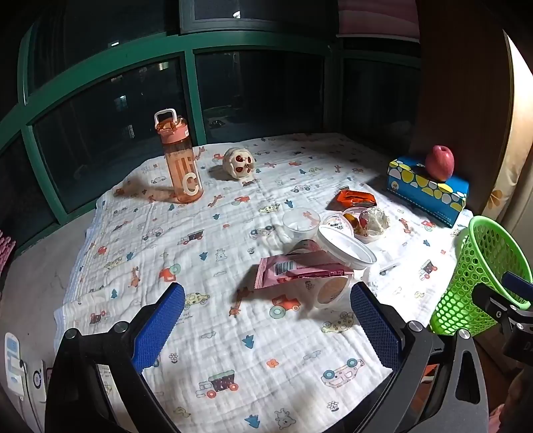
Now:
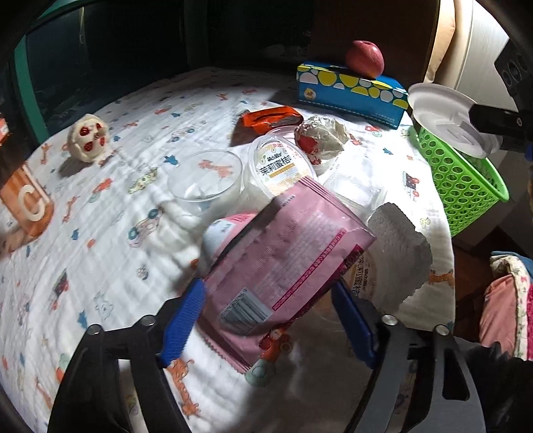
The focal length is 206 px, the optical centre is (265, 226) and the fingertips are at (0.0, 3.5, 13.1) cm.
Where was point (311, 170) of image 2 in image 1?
[353, 237]
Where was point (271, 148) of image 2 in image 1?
[334, 220]
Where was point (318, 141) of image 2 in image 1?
[368, 223]
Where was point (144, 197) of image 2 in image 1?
[267, 217]
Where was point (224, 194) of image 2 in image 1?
[308, 232]
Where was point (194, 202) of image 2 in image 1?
[291, 230]
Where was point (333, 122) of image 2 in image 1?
[382, 213]
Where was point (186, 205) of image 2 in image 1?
[287, 230]
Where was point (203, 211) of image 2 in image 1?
[295, 237]
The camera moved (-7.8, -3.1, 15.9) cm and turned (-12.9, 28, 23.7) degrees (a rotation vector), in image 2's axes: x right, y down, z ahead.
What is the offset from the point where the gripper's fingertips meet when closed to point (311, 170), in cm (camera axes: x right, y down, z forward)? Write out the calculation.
In image 1: (353, 237)
Lens distortion: too large to triangulate
Depth by eye ≈ 16.2 cm
Right of the camera ≈ 3.8 cm
Down from the camera ≈ -4.6 cm
Offset = (right, down, depth) - fingertips = (3.8, -4.6, 16.2) - (0.0, 3.5, 13.1) = (3.8, -8.1, 3.1) cm
Would the fingertips close on that exact spot? no
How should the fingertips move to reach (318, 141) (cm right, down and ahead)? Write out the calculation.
In image 1: (368, 223)
Lens distortion: too large to triangulate
Depth by eye ≈ 19.9 cm
Right of the camera ≈ 5.6 cm
Down from the camera ≈ -9.0 cm
Offset = (right, down, depth) - fingertips = (5.6, -9.0, 19.9) - (0.0, 3.5, 13.1) = (5.6, -12.5, 6.8) cm
Would the fingertips close on that exact spot? no
